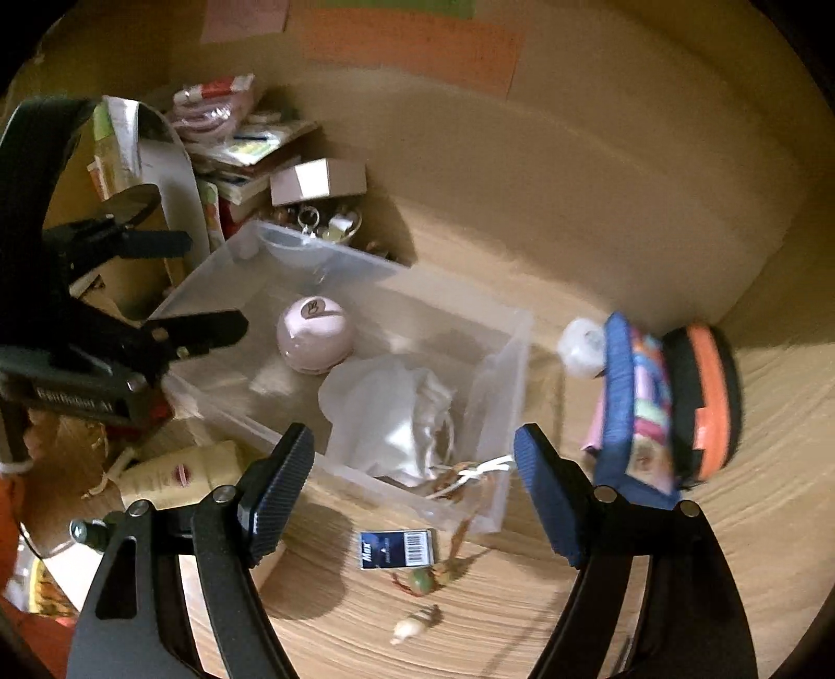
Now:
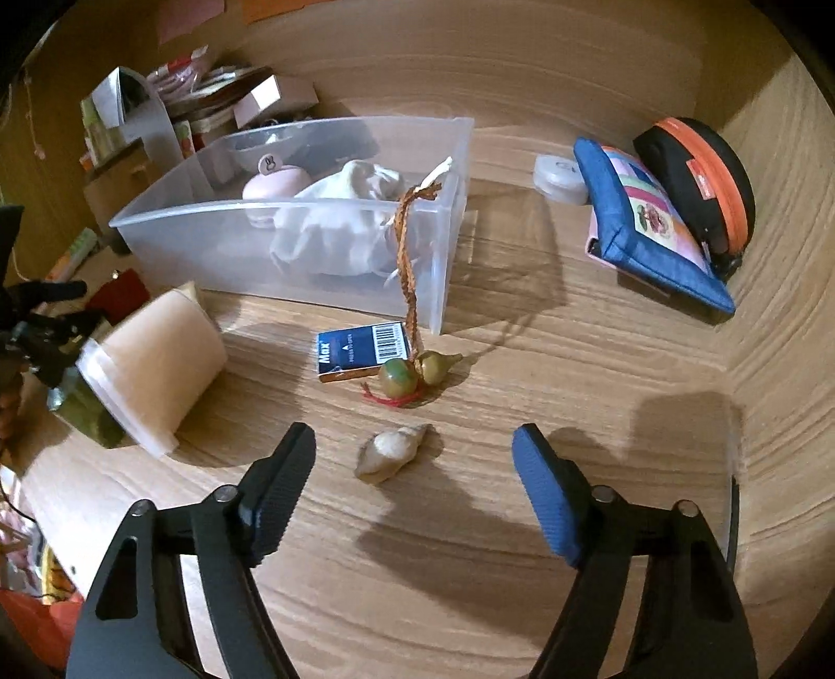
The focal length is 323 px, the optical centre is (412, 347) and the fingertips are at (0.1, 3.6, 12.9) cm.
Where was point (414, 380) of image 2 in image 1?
[432, 584]
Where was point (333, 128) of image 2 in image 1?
[384, 273]
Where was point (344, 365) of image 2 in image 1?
[382, 565]
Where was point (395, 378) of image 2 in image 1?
[419, 584]
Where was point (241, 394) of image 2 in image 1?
[296, 568]
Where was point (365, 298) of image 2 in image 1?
[397, 498]
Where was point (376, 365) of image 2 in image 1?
[405, 567]
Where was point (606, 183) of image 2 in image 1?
[622, 409]
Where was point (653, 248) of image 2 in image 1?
[633, 486]
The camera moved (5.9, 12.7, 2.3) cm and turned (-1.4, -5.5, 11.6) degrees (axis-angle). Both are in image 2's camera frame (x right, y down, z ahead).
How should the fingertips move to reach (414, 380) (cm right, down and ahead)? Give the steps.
Match in image 1: (432, 584)
Lens distortion: too large to triangulate
Depth by eye ≈ 14.3 cm
Right of the camera = (x - centre x) · depth / focal length = (414 - 412) · 14.3 / 323 = 0.1 cm
Down from the camera = (y - centre y) · depth / focal length = (380 - 347) · 14.3 / 323 = 1.5 cm
Offset = (right, down, depth) - fingertips = (0.1, 1.5, 14.3) - (0.1, 3.6, 12.9) = (0.0, -2.1, 1.4) cm
Between the fingers? no
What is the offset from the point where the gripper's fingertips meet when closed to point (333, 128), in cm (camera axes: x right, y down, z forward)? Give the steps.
Match in image 1: (384, 273)
Lens distortion: too large to triangulate
Depth by eye ≈ 22.7 cm
Right of the camera ≈ -6.8 cm
Down from the camera ≈ -19.0 cm
Offset = (right, down, depth) - fingertips = (-6.8, -19.0, 22.7) - (0.1, 3.6, 12.9) = (-6.9, -22.6, 9.8) cm
Between the fingers? no
